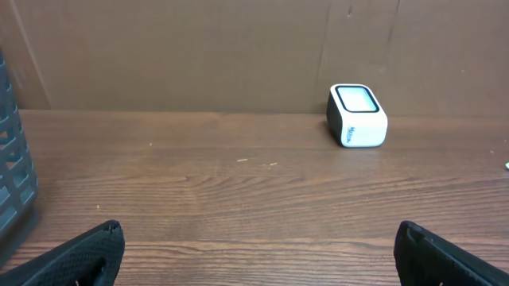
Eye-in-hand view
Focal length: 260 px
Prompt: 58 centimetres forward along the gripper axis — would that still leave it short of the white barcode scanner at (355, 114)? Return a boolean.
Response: False

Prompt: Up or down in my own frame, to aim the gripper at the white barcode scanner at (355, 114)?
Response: Down

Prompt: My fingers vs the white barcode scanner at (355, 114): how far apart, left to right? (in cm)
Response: Right: 18.5 centimetres

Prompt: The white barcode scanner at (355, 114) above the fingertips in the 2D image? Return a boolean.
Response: True

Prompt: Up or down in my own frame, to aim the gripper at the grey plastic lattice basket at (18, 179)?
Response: Down

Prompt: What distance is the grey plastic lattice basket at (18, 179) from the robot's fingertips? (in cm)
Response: 30.2 centimetres

